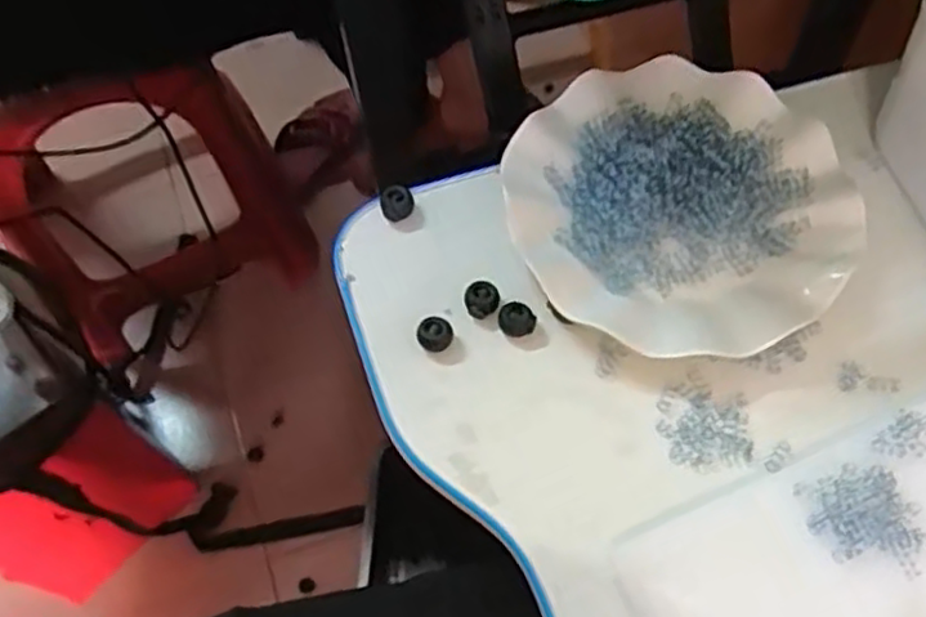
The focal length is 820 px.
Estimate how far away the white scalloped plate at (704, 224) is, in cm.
44.2
